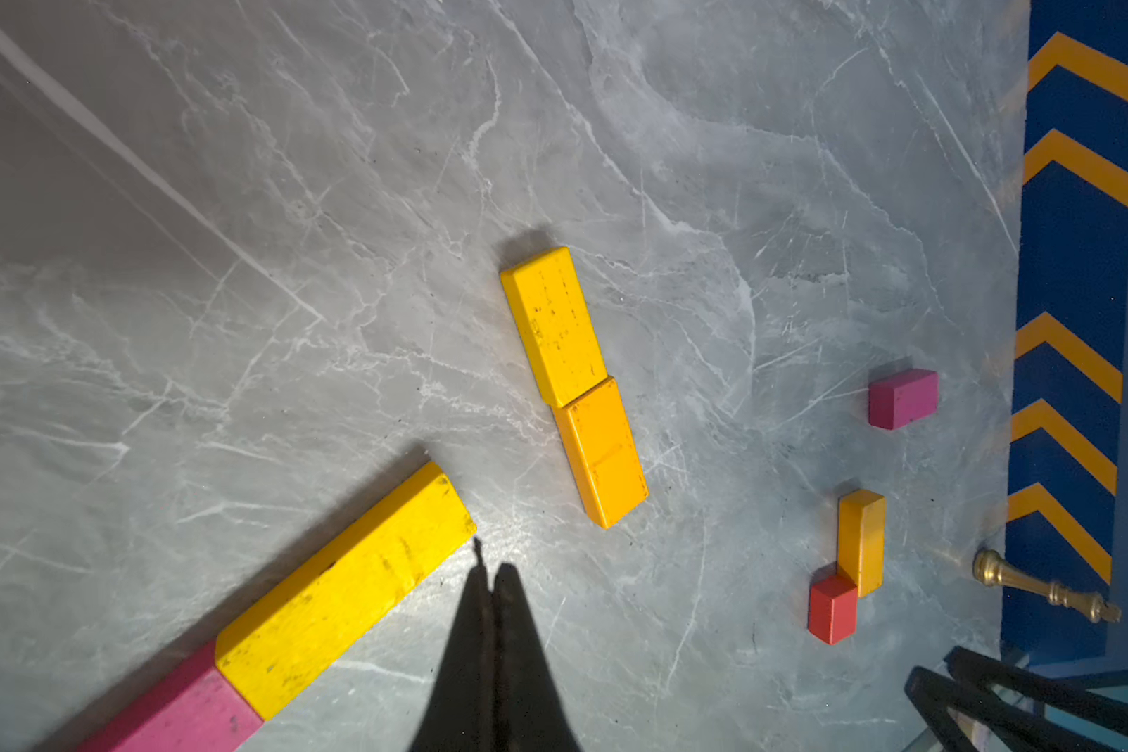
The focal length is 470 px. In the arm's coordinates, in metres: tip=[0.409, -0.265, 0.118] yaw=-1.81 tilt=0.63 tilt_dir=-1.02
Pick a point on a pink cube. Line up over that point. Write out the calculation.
Pink cube: at (194, 715)
Where the gripper would land: (379, 452)
Gap right in the picture ≈ -0.063 m
Gap up in the picture ≈ -0.068 m
Picture right, in the arm's axes = (cos(yaw), sin(yaw)) = (cos(-1.81), sin(-1.81)) = (-0.237, -0.972)
Picture up, in the arm's axes = (-sin(yaw), cos(yaw)) = (0.972, -0.237)
Move = gap right × picture right + gap up × picture up = -0.063 × (-0.237, -0.972) + (-0.068) × (0.972, -0.237) = (-0.051, 0.077) m
New position = tip + move = (0.409, -0.265) + (-0.051, 0.077) = (0.358, -0.188) m
Distance to move = √((-0.051)² + 0.077²) = 0.092 m
Lined up to begin with (within 0.02 m)? 0.092 ≥ 0.02, so no
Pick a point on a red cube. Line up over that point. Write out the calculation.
Red cube: at (832, 615)
Where the gripper would land: (379, 452)
Gap right in the picture ≈ 0.294 m
Gap up in the picture ≈ -0.140 m
Picture right, in the arm's axes = (cos(yaw), sin(yaw)) = (cos(-1.81), sin(-1.81)) = (-0.237, -0.972)
Picture up, in the arm's axes = (-sin(yaw), cos(yaw)) = (0.972, -0.237)
Move = gap right × picture right + gap up × picture up = 0.294 × (-0.237, -0.972) + (-0.140) × (0.972, -0.237) = (-0.206, -0.253) m
New position = tip + move = (0.409, -0.265) + (-0.206, -0.253) = (0.203, -0.518) m
Distance to move = √((-0.206)² + (-0.253)²) = 0.326 m
Lined up to begin with (within 0.02 m)? 0.326 ≥ 0.02, so no
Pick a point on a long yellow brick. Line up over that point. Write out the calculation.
Long yellow brick: at (860, 507)
Where the gripper would land: (379, 452)
Gap right in the picture ≈ 0.321 m
Gap up in the picture ≈ -0.076 m
Picture right, in the arm's axes = (cos(yaw), sin(yaw)) = (cos(-1.81), sin(-1.81)) = (-0.237, -0.972)
Picture up, in the arm's axes = (-sin(yaw), cos(yaw)) = (0.972, -0.237)
Move = gap right × picture right + gap up × picture up = 0.321 × (-0.237, -0.972) + (-0.076) × (0.972, -0.237) = (-0.150, -0.294) m
New position = tip + move = (0.409, -0.265) + (-0.150, -0.294) = (0.259, -0.559) m
Distance to move = √((-0.150)² + (-0.294)²) = 0.330 m
Lined up to begin with (within 0.02 m)? 0.330 ≥ 0.02, so no
